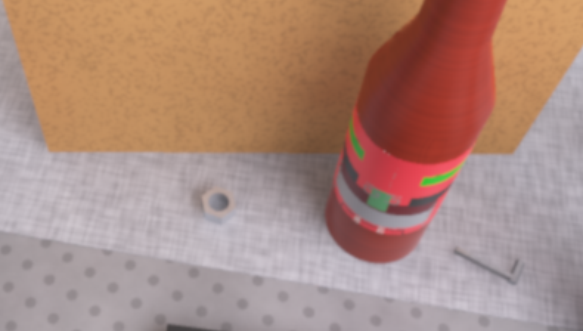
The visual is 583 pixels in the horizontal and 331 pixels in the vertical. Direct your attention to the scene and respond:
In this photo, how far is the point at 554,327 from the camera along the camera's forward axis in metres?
0.469

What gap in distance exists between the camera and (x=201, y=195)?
19.13 inches

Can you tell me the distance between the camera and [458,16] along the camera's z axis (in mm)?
313

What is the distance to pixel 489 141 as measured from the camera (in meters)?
0.509

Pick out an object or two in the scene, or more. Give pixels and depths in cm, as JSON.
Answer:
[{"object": "nut", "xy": [223, 197], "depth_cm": 48.0}, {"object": "bottle", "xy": [427, 92], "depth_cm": 34.3}]

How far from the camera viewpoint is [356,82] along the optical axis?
0.446 metres
